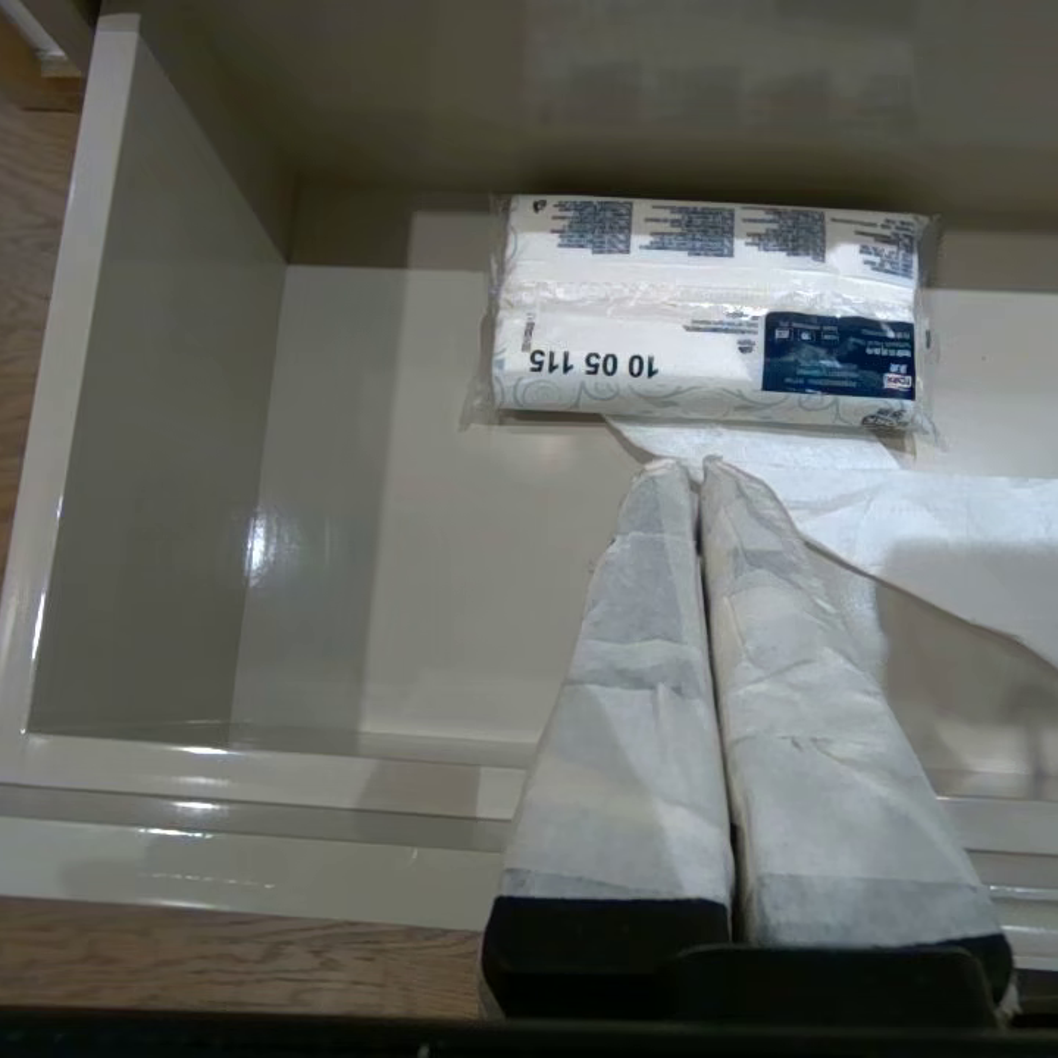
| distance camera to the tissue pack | 17 inches. |
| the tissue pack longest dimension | 8 inches. |
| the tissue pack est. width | 4 inches. |
